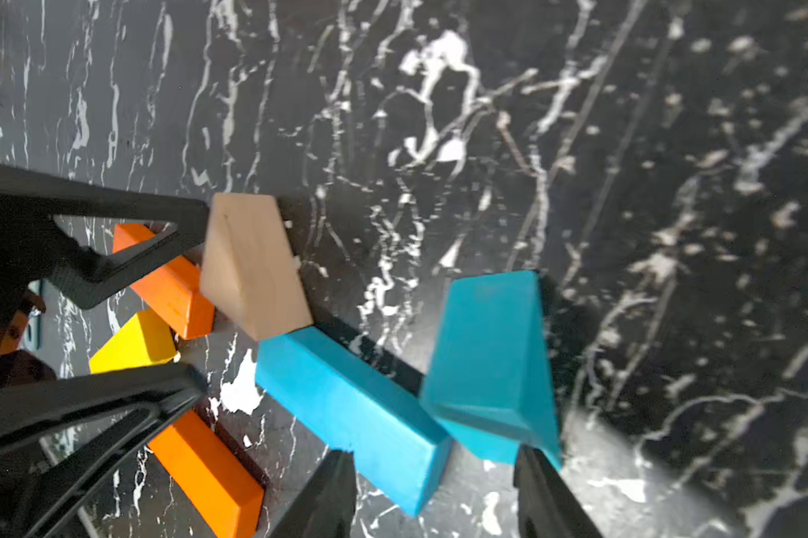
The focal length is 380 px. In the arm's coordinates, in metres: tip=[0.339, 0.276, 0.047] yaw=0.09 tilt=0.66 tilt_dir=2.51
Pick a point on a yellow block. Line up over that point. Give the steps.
Yellow block: at (141, 346)
Spot straight below the gripper: (466, 438)
Gap right in the image ≈ -0.212 m
Gap up in the image ≈ -0.009 m (measured parallel to the ground, though from here the point appears above the landing spot)
Image right, in the arm's axes = (cos(yaw), sin(yaw)) = (cos(0.09), sin(0.09)) = (0.996, 0.090)
Image up, in the arm's axes = (-sin(yaw), cos(yaw)) = (-0.090, 0.996)
Move = gap right × image right + gap up × image up = -0.212 × (0.996, 0.090) + (-0.009) × (-0.090, 0.996) = (-0.210, -0.028) m
Target = tip + move = (0.339, 0.276) + (-0.210, -0.028) = (0.129, 0.248) m
Distance to move = √((-0.210)² + (-0.028)²) = 0.212 m
Lined up already (within 0.02 m)? 0.212 ≥ 0.02, so no
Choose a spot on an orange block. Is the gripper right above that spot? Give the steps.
Orange block: at (225, 493)
Spot straight below the gripper: (466, 438)
Gap right in the image ≈ -0.133 m
Gap up in the image ≈ -0.065 m
Image right, in the arm's axes = (cos(yaw), sin(yaw)) = (cos(0.09), sin(0.09)) = (0.996, 0.090)
Image up, in the arm's axes = (-sin(yaw), cos(yaw)) = (-0.090, 0.996)
Move = gap right × image right + gap up × image up = -0.133 × (0.996, 0.090) + (-0.065) × (-0.090, 0.996) = (-0.127, -0.077) m
Target = tip + move = (0.339, 0.276) + (-0.127, -0.077) = (0.212, 0.199) m
Distance to move = √((-0.127)² + (-0.077)²) = 0.149 m
Lined up (within 0.02 m)? 0.149 ≥ 0.02, so no
